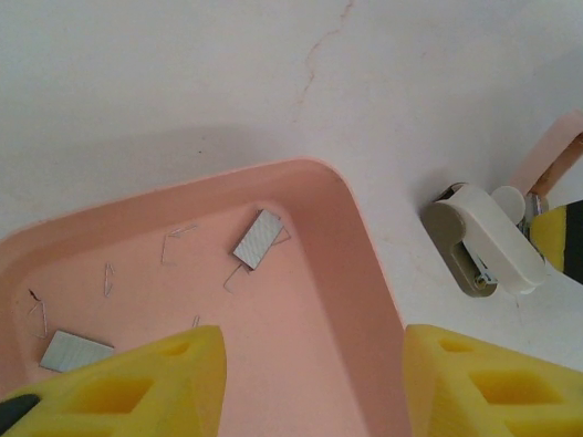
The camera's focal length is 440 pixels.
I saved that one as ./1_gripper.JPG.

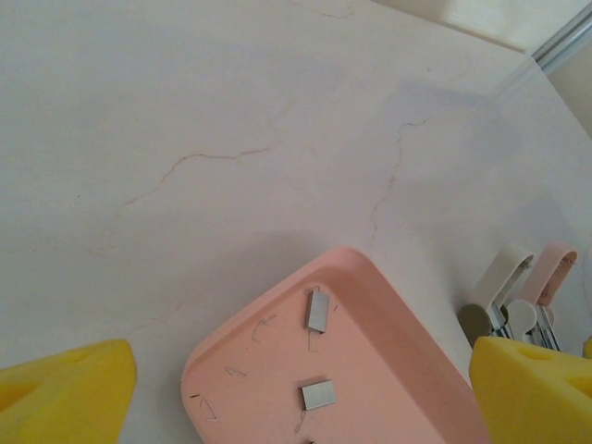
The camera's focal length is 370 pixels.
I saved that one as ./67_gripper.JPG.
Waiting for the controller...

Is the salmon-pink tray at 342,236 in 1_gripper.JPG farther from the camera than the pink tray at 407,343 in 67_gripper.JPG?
No
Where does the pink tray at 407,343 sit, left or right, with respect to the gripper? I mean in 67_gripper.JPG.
Right
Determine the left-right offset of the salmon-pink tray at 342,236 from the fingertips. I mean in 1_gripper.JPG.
13mm right
